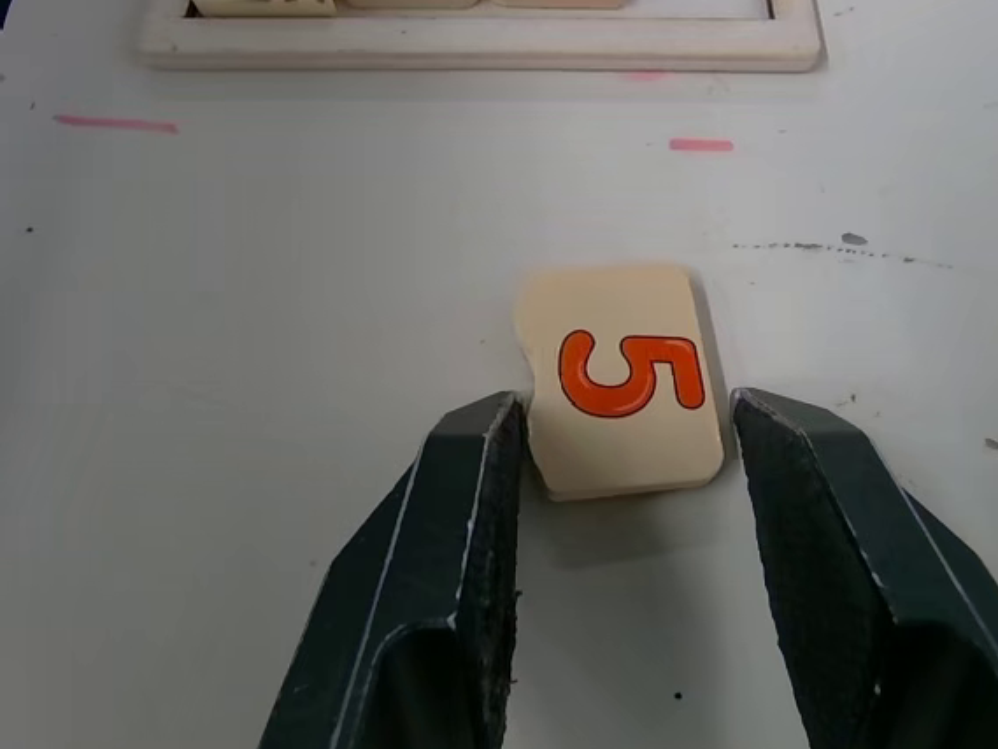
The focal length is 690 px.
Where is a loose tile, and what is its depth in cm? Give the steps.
Pixel: (623, 381)
Edges: (536, 388), (706, 369)
Size in pixels = √((706 − 536)² + (388 − 369)²) = 171 px
True size ≈ 2.6 cm
Distance from the camera = focal length × true size ÷ size in pixels = 690 × 2.6 ÷ 171 = 10.5 cm
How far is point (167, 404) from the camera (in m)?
0.105
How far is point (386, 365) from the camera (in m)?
0.107
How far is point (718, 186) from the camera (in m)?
0.120
